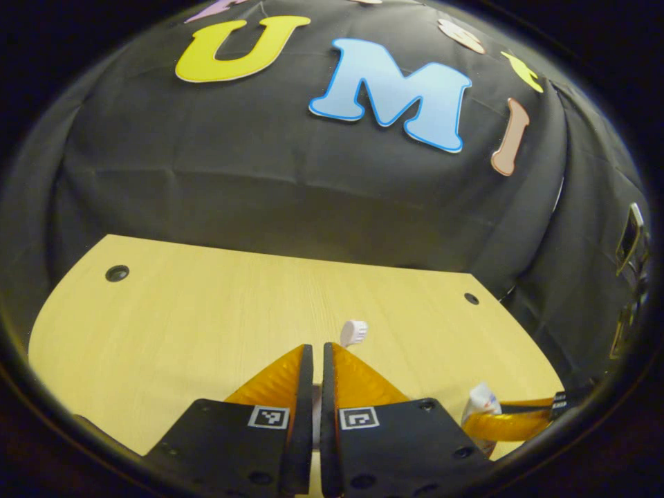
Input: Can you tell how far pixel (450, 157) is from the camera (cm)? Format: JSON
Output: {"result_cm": 47.9}
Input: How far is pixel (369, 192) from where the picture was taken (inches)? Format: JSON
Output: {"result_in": 19.8}
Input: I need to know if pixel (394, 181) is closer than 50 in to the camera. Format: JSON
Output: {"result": true}
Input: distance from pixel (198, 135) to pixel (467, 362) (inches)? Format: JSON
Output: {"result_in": 31.2}
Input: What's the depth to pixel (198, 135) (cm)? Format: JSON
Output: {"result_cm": 36.9}
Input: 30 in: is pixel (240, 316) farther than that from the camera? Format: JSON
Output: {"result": false}
